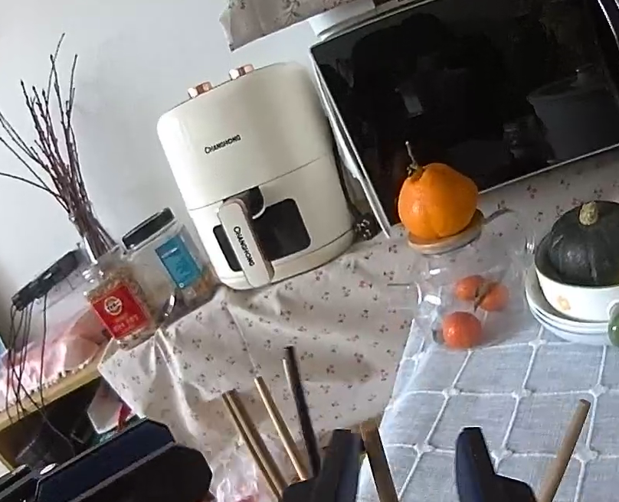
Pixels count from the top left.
1. Along the viewing direction, how far away is the point at column 482, row 85? Answer in a sentence.
I'd say 49.4 centimeters.
2. For this image, determine the depth of the point at column 35, row 226. Tell me briefly.
About 99.4 centimeters from the camera.
3. For my depth test, please say which of the point at column 375, row 77 and the point at column 43, row 153 is the farther object. Answer in a sentence.
The point at column 43, row 153 is further away.
4. please estimate depth for the point at column 52, row 163
Answer in a sentence.
It's about 84.5 centimeters away.
5. please estimate depth for the point at column 511, row 453
Answer in a sentence.
Its depth is about 32.7 centimeters.
6. How far off is the point at column 551, row 299 from whoever took this picture? Tell me briefly.
Around 39.8 centimeters.
7. How much distance lies between the point at column 375, row 77 and the point at column 43, row 153, point to point? Answer in a sentence.
I'd say 72.7 centimeters.
8. How far apart are the point at column 511, row 453 and the point at column 551, row 299 in real space, point to point? Answer in a sentence.
It comes to 15.4 centimeters.
